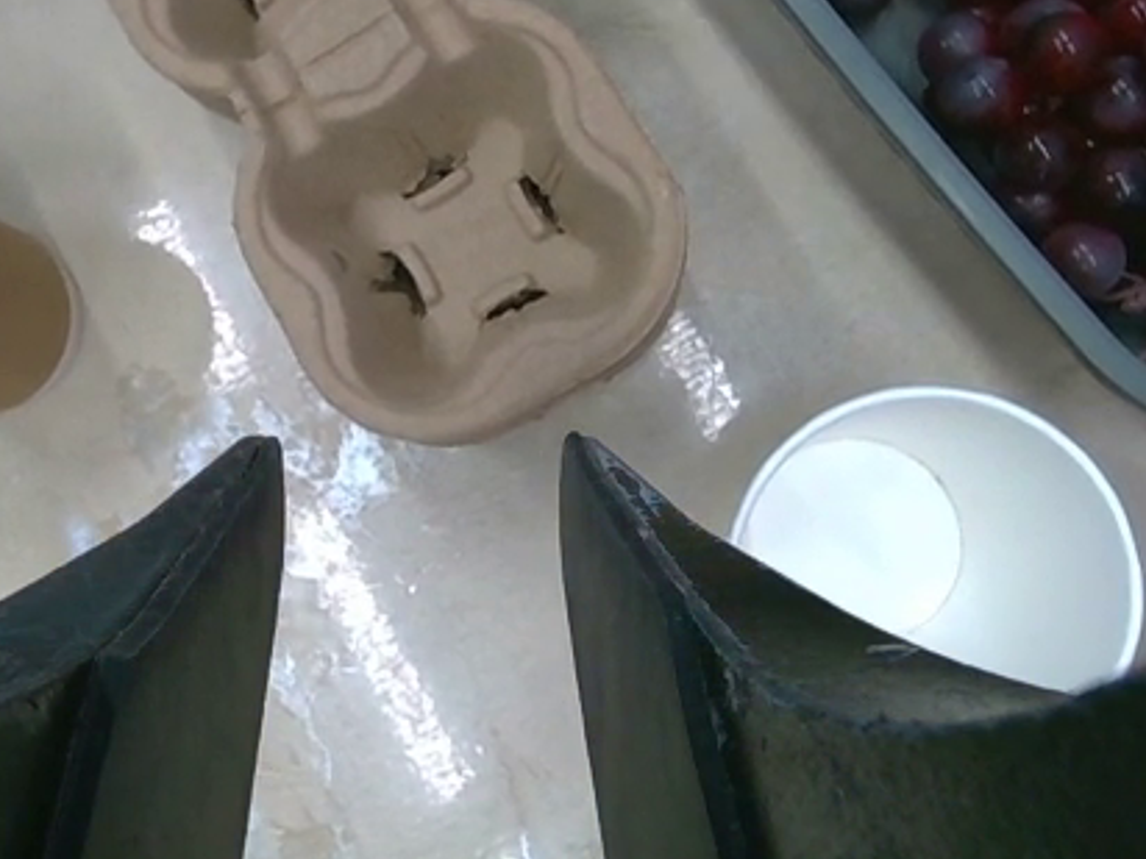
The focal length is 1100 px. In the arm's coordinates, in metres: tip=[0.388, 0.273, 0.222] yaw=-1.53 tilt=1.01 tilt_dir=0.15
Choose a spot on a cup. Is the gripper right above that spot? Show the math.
Cup: pixel (927, 507)
Spot straight below the gripper: (533, 459)
Gap right in the image: about 0.119 m
Gap up in the image: about -0.014 m
Image right, in the arm's axes = (cos(yaw), sin(yaw)) = (cos(-1.53), sin(-1.53)) = (0.041, -0.999)
Image up, in the arm's axes = (-sin(yaw), cos(yaw)) = (0.999, 0.041)
Move = gap right * image right + gap up * image up = 0.119 * (0.041, -0.999) + (-0.014) * (0.999, 0.041) = (-0.009, -0.119) m
New position = tip + move = (0.388, 0.273) + (-0.009, -0.119) = (0.379, 0.154) m
Length of the move = sqrt((-0.009)^2 + (-0.119)^2) = 0.119 m
Lined up (within 0.02 m)? 0.119 >= 0.02, so no
